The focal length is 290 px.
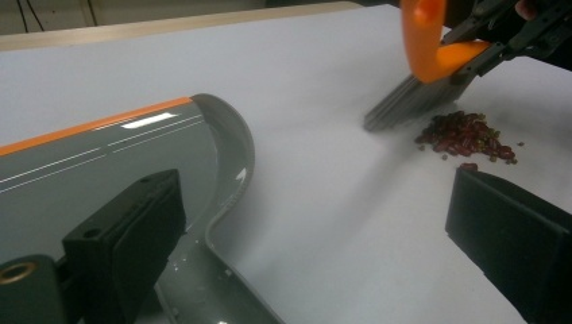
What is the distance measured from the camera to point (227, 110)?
217mm

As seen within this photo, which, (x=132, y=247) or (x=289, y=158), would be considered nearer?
(x=132, y=247)

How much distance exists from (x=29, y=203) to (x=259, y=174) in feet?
0.434

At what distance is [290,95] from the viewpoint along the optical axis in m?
0.291

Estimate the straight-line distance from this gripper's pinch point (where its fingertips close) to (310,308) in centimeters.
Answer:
7.1

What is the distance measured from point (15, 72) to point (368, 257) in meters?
0.323

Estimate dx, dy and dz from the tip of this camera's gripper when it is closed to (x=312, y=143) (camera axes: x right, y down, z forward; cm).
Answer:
(1.2, -2.2, 12.5)

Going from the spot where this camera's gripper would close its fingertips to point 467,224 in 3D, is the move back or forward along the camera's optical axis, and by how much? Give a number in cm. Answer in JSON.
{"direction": "back", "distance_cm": 2.9}

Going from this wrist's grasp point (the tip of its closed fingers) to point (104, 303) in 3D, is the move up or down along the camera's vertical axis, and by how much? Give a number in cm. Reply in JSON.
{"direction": "down", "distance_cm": 2.0}

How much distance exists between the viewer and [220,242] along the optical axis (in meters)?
0.163

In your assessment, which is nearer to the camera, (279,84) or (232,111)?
(232,111)

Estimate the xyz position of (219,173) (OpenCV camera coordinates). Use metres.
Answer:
(-0.046, 0.008, 0.199)

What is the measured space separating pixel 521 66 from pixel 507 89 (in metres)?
0.123

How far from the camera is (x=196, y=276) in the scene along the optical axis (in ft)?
0.459

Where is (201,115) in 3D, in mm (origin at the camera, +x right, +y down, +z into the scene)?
(-68, -37, 235)

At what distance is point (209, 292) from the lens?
14.0cm

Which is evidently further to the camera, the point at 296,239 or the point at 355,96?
the point at 355,96

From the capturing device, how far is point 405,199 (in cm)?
20.8

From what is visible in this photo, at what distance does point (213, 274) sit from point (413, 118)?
23.9 cm

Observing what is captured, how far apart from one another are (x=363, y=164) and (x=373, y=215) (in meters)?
0.050

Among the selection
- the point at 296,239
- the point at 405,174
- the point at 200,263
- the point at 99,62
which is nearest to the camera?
the point at 200,263

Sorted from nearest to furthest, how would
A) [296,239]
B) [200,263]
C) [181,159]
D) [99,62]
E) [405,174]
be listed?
1. [200,263]
2. [296,239]
3. [181,159]
4. [405,174]
5. [99,62]

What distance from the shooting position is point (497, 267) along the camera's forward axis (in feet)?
0.245

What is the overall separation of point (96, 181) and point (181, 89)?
0.123 m

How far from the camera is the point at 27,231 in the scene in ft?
0.489

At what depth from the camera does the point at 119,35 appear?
375mm

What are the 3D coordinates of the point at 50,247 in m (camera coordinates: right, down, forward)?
(-0.117, 0.043, 0.145)
